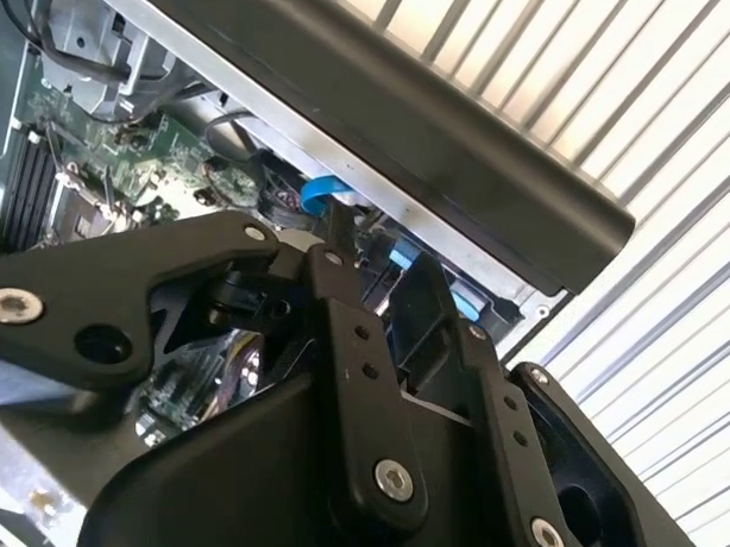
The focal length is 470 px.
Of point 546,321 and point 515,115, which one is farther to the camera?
point 515,115

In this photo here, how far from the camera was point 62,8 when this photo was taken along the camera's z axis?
0.267 metres

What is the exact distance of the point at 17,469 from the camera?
0.064 meters

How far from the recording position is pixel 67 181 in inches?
16.19

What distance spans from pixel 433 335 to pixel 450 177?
0.209 feet

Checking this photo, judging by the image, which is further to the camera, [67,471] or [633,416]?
[633,416]

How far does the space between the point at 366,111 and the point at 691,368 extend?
30.4 cm

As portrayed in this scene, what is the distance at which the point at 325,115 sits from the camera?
172 millimetres

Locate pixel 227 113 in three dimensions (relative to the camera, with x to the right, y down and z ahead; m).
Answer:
(-0.077, -0.089, 0.261)

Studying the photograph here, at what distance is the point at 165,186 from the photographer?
1.266 feet

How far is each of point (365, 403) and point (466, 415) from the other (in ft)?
0.105

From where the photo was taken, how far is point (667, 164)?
290mm

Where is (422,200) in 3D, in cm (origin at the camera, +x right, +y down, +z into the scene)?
(2.1, -2.6, 17.0)

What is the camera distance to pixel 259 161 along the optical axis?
357 millimetres

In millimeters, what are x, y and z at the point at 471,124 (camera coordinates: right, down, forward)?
(37, -52, 162)

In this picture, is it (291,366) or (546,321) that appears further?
(546,321)

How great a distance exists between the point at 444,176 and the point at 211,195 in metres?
0.260

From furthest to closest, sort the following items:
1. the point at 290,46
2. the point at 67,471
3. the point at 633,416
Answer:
1. the point at 633,416
2. the point at 290,46
3. the point at 67,471

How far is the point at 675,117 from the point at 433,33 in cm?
15.8

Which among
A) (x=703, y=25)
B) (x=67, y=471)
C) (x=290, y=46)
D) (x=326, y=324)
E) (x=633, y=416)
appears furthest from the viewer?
(x=633, y=416)

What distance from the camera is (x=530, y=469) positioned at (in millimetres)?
80

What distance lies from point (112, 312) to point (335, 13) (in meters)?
0.139

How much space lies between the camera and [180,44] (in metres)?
0.180
